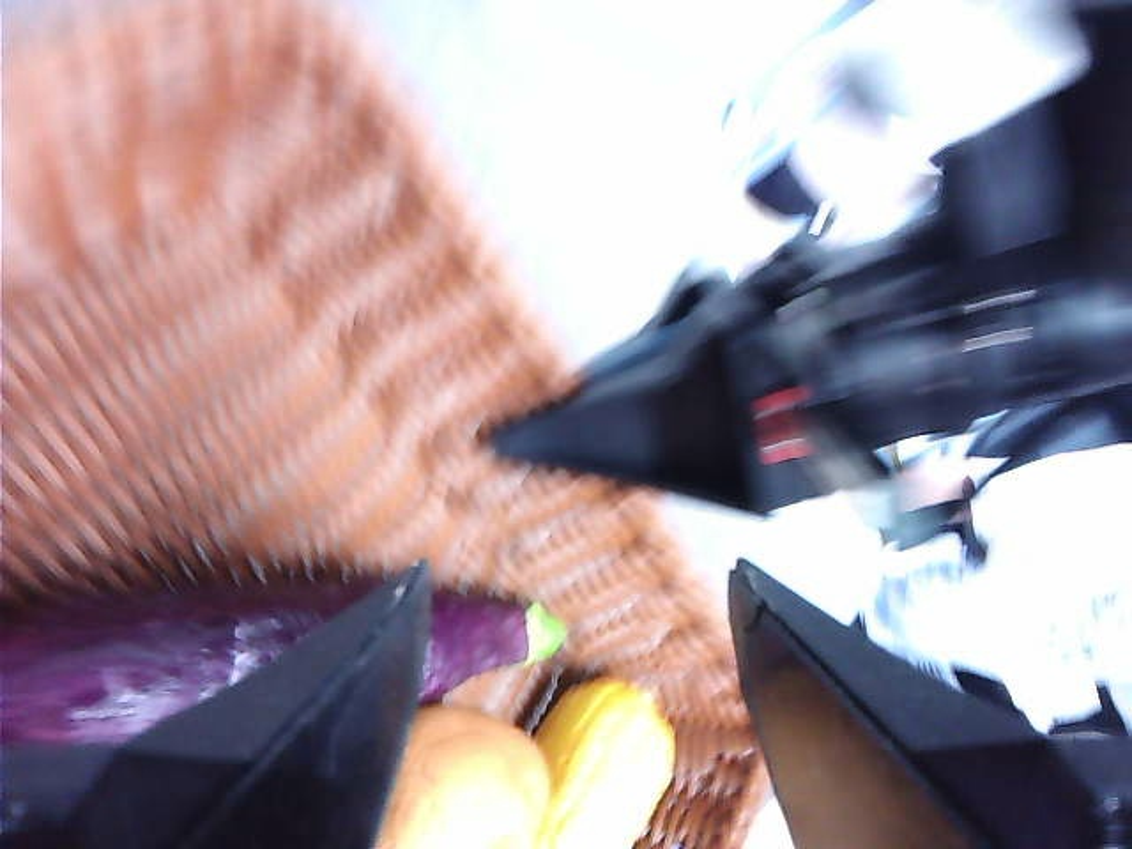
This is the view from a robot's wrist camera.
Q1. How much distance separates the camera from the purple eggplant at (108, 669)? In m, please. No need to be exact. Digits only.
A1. 0.18

